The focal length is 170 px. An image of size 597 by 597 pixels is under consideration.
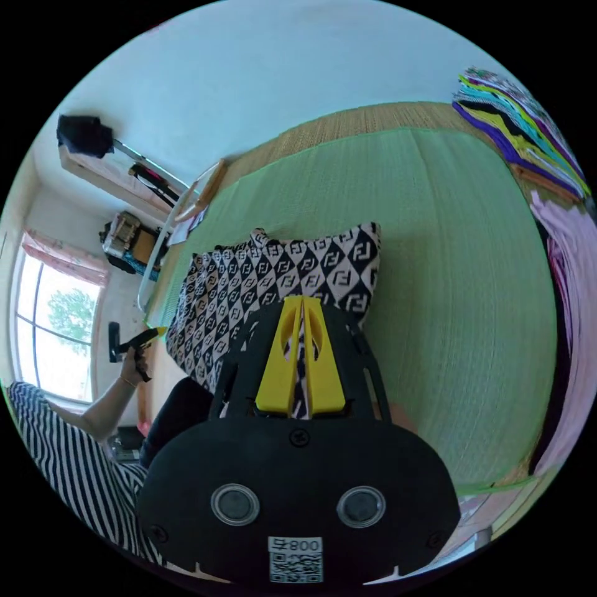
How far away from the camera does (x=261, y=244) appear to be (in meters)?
0.447

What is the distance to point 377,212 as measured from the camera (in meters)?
0.332

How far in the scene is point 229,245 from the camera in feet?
1.992

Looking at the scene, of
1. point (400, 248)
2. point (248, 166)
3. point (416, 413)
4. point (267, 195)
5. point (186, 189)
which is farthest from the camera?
point (186, 189)

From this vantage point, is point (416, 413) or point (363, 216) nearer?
point (416, 413)

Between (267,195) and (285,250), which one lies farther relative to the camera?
(267,195)

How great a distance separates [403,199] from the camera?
0.304 metres

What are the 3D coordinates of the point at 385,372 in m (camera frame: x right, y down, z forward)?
(0.134, 0.110, 0.250)

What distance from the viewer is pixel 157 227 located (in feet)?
7.053

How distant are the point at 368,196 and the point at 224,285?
467mm

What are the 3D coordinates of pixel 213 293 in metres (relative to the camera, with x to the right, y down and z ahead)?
(-0.282, -0.032, 0.516)

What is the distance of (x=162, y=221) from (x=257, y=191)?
2541mm

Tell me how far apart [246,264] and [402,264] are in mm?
390

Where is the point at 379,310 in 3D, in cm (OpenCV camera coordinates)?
(13.4, 1.1, 28.3)

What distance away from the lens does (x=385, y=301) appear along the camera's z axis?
282 millimetres

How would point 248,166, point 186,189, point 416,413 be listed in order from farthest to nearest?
point 186,189 → point 248,166 → point 416,413

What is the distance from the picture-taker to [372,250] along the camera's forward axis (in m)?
0.257

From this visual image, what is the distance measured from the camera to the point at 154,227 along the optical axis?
2.142 meters

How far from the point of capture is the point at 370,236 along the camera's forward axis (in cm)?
26.0

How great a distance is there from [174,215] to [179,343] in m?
1.197

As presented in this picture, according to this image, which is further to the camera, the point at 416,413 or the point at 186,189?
the point at 186,189

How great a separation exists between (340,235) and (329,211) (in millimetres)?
139

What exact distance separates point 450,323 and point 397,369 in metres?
0.115
